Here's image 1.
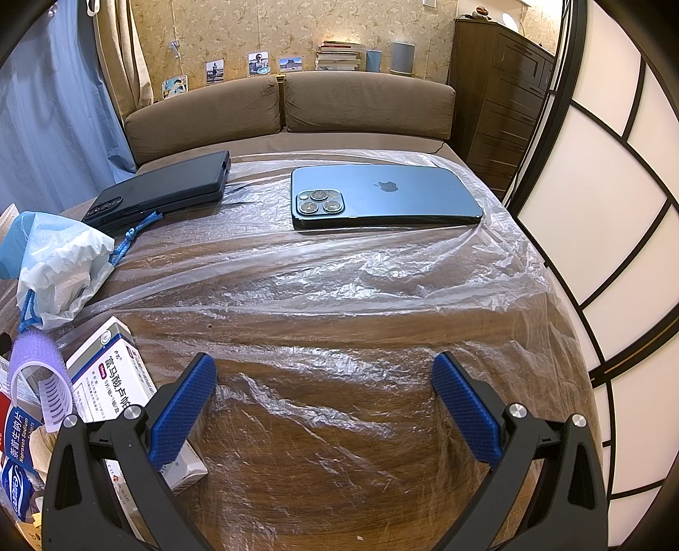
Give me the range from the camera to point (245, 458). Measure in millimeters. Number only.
85
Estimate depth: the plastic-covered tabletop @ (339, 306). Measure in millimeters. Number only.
123
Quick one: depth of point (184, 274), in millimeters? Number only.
132
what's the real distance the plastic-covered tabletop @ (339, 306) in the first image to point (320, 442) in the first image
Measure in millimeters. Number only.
63
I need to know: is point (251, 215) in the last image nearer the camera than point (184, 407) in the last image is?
Nope.
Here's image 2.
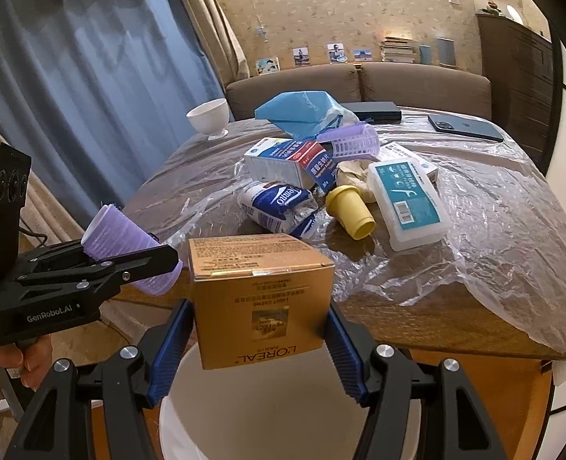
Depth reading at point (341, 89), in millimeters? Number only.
1222
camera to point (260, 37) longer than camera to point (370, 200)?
Yep.
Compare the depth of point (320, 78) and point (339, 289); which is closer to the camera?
point (339, 289)
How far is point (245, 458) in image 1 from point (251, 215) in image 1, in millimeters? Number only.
138
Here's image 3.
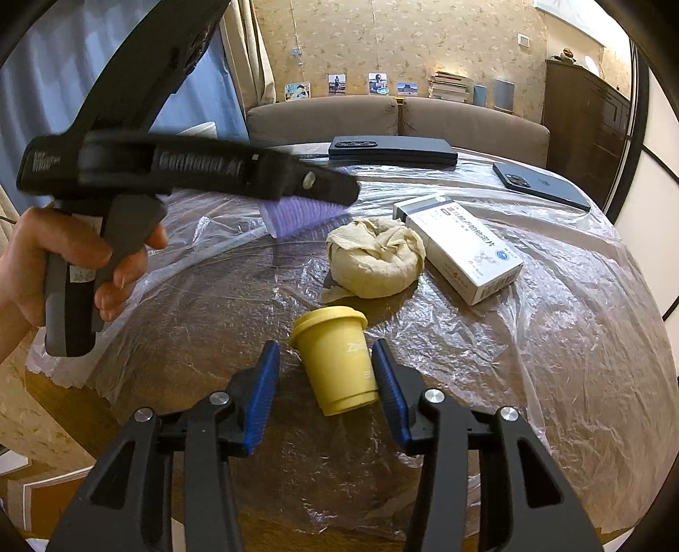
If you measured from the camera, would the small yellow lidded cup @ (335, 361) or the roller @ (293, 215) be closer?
small yellow lidded cup
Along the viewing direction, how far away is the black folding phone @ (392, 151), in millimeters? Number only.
258
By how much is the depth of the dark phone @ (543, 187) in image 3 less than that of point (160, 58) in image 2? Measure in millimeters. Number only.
662
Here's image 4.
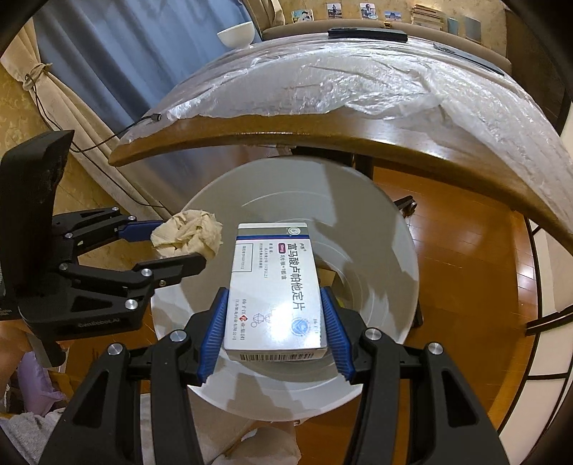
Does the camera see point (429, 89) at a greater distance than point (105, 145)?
Nope.
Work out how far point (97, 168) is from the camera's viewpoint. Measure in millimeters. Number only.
523
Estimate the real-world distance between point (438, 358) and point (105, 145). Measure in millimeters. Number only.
891
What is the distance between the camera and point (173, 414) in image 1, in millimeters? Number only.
66
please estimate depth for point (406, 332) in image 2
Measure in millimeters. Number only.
142
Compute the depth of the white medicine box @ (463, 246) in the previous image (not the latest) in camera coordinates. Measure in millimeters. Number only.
145
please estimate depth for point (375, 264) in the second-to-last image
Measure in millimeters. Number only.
136
